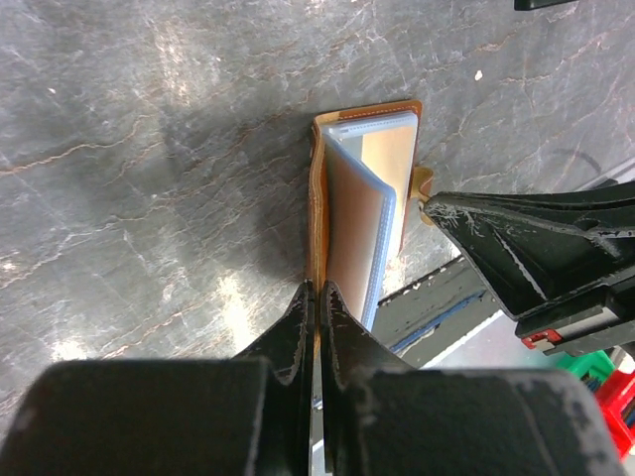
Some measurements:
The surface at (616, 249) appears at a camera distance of 16.9 cm.
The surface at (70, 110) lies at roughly 13.1 cm from the camera.
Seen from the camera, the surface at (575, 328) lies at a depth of 18.5 cm.
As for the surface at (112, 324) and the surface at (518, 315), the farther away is the surface at (518, 315).
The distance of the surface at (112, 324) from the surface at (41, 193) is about 6.7 cm.
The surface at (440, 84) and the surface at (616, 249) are 12.9 cm apart.
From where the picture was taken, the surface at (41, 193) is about 13.6 cm away.
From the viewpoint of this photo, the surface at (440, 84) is 23.0 cm away.
